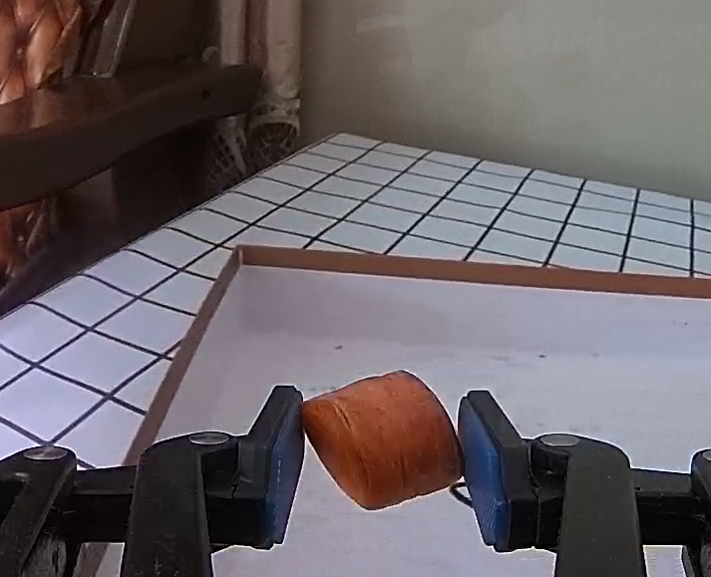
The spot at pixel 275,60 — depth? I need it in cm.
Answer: 69.4 cm
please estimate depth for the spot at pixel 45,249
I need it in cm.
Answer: 58.8 cm
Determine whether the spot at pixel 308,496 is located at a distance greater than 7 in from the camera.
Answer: yes
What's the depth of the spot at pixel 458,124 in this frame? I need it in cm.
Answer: 69.0 cm
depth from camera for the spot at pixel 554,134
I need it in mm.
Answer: 654 mm
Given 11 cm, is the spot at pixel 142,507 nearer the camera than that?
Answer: yes
